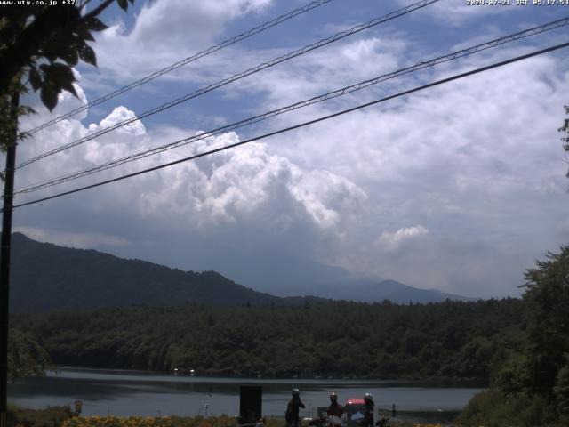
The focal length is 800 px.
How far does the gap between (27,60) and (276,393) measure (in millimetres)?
74972

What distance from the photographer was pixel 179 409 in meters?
56.1

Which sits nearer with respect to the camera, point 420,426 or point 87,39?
point 87,39

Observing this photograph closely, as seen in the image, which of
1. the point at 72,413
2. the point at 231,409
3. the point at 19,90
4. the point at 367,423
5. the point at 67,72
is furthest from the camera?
the point at 231,409

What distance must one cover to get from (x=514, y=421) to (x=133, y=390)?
58.3 m

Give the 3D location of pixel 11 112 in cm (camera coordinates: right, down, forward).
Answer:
(-350, -129, 1022)

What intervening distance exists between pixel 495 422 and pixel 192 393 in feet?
181

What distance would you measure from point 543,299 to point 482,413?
5.61 m

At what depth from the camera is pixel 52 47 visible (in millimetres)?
4777

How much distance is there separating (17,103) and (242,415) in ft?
32.6

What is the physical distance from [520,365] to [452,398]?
2035 inches

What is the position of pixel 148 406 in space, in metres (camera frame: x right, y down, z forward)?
(-10.00, 14.26, 58.84)

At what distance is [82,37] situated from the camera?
4.96 metres

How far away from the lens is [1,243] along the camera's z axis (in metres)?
20.0

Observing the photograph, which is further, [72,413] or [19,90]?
[72,413]

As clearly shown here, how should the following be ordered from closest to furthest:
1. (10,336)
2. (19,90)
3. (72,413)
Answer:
(19,90) → (72,413) → (10,336)

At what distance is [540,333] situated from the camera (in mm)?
27578

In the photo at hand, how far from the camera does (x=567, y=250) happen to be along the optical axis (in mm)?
28266

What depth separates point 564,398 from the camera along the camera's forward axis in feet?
81.6

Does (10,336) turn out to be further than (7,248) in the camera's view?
Yes

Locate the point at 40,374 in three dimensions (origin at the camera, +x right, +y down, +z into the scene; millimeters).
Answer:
(-10282, 6761, 33625)

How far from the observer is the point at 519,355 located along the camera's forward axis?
96.5 ft

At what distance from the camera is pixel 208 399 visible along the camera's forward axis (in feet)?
221
